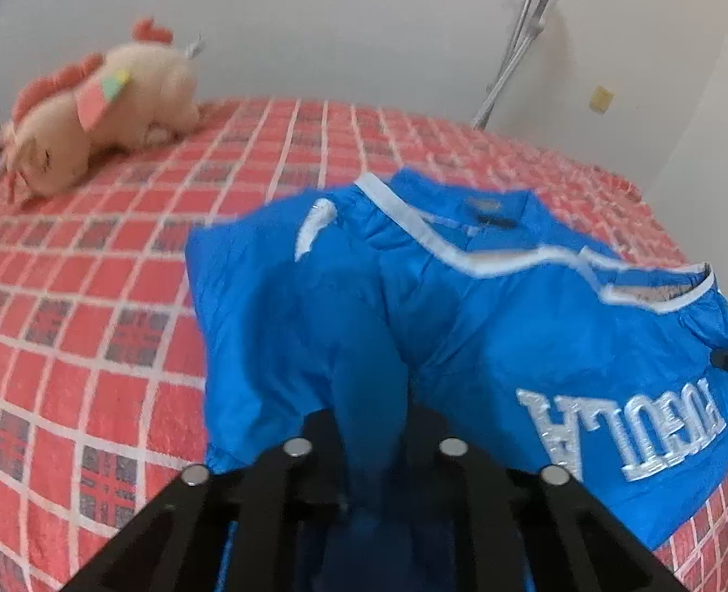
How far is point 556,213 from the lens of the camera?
402 millimetres

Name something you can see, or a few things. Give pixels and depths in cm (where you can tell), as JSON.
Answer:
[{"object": "metal crutch", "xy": [525, 29]}, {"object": "red checked bedspread", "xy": [75, 301]}, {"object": "blue padded jacket", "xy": [481, 339], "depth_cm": 15.3}, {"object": "pink plush toy", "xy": [97, 115]}]

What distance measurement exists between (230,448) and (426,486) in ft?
0.29

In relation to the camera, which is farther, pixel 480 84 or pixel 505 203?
pixel 480 84

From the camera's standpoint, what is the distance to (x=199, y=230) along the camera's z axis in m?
0.18

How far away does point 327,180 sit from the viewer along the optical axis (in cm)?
33.9

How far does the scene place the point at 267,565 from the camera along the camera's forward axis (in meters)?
0.04

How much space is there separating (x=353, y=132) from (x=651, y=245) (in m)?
0.57

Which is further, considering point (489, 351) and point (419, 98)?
point (419, 98)

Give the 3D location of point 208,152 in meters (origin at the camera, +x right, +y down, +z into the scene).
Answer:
(-0.189, -0.174, 0.348)

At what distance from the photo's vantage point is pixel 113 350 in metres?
0.17

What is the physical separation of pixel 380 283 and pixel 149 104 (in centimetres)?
39.1

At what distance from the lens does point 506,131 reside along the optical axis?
932mm

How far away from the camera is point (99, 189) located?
10.98 inches

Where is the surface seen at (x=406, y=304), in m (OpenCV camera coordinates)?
(0.021, 0.004, 0.163)

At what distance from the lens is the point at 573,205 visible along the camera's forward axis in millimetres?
443

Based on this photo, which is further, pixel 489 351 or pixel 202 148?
pixel 202 148

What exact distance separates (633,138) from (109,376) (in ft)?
5.13
